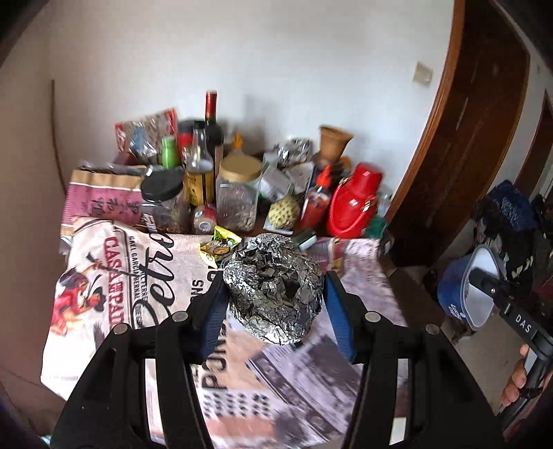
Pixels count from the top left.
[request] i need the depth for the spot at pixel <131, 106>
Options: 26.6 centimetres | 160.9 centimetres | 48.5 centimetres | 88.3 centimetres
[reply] 48.5 centimetres
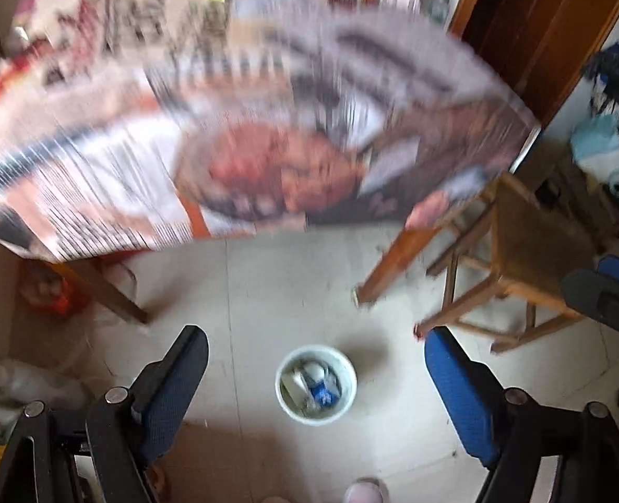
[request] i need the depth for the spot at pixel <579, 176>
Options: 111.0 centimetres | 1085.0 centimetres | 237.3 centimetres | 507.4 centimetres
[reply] 111.0 centimetres
